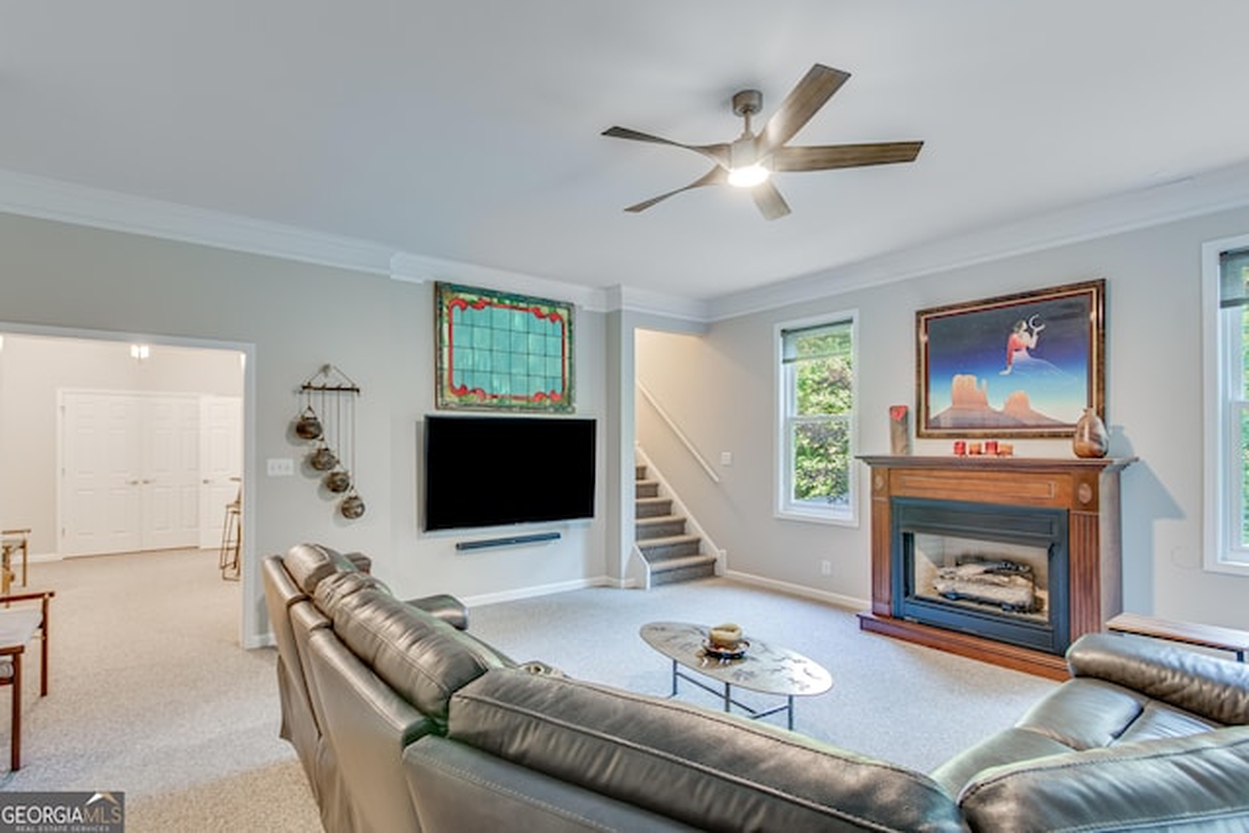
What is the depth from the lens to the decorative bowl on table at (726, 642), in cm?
273.0
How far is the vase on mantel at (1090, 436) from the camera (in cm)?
355.9
